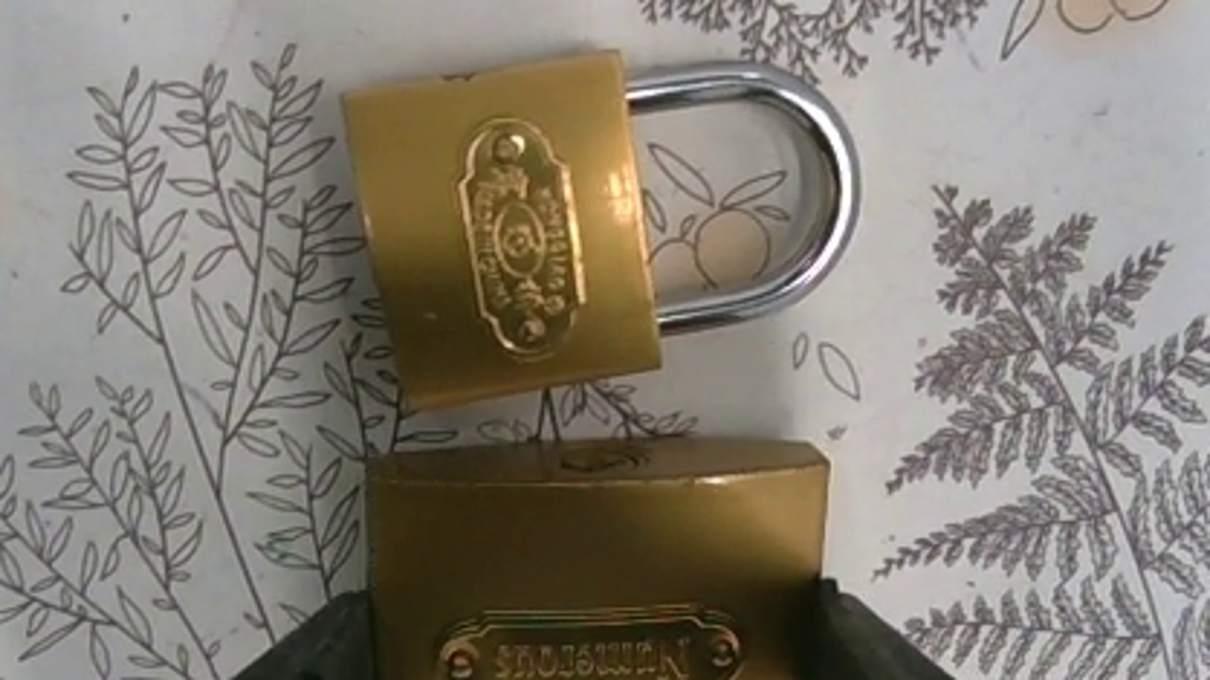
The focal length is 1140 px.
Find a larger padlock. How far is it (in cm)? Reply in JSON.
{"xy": [591, 661], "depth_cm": 13.7}
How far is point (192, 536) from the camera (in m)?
0.146
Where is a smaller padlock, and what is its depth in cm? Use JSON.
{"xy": [502, 224], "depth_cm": 12.5}
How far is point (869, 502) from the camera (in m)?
0.156
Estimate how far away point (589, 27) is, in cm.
13.1
